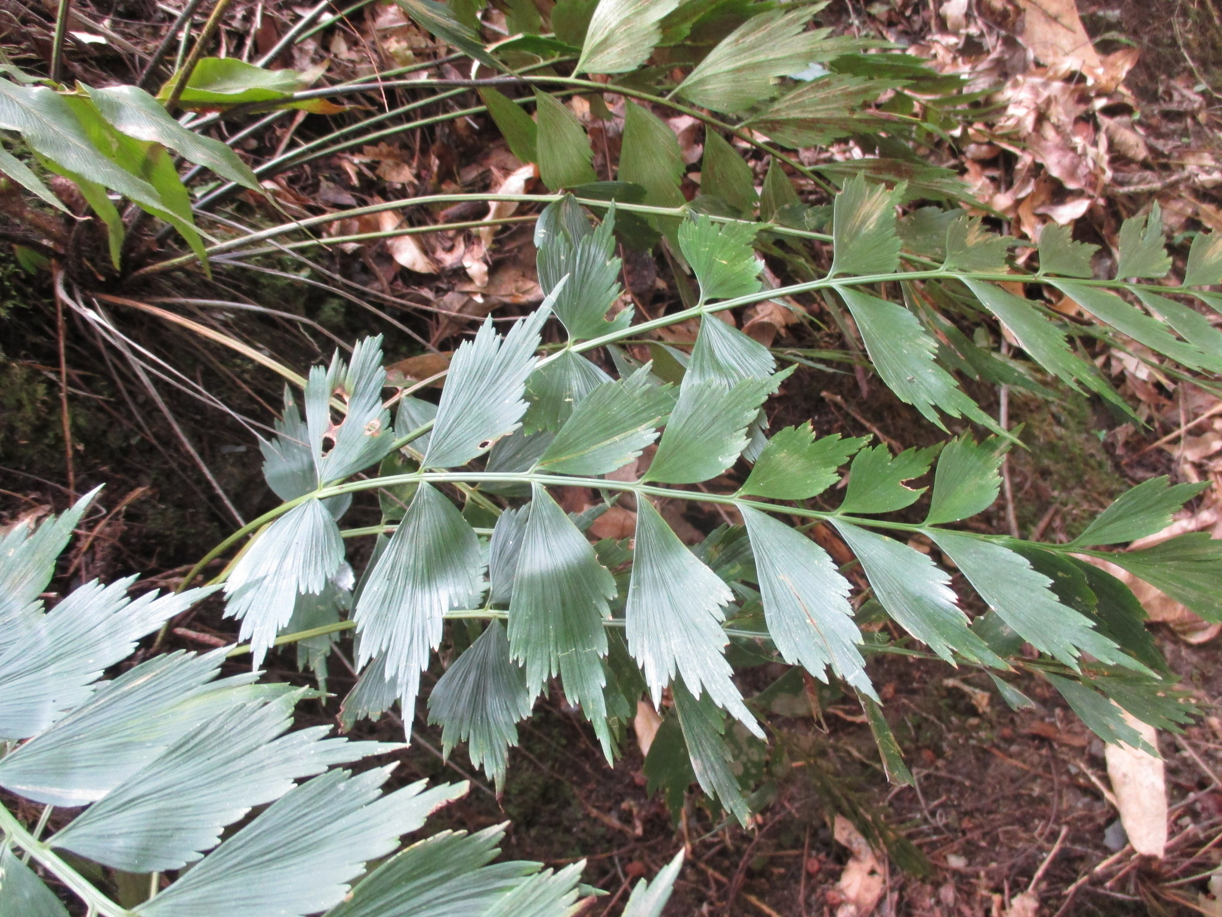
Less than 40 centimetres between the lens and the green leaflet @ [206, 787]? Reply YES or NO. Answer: YES.
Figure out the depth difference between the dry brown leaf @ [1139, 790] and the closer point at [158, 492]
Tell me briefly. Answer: Looks like 9.2 centimetres.
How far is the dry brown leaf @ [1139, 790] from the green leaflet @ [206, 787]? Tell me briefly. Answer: ~49.8 centimetres
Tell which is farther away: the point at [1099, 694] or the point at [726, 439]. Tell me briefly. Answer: The point at [1099, 694], I'd say.
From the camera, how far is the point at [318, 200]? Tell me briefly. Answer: 44.1 centimetres.
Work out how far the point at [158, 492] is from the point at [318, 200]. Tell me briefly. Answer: About 17.5 centimetres apart.
